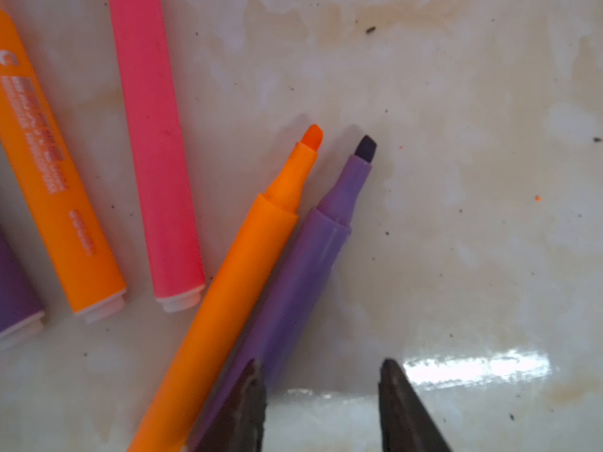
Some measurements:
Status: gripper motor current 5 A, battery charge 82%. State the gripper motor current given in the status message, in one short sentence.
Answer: The gripper motor current is 5 A.
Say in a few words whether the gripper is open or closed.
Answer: The gripper is open.
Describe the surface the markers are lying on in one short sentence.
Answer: They are lying on a shiny, pale surface with small dark specks and a bright reflection.
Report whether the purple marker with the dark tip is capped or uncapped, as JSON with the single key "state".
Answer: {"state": "uncapped"}
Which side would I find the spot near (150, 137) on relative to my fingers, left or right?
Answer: left
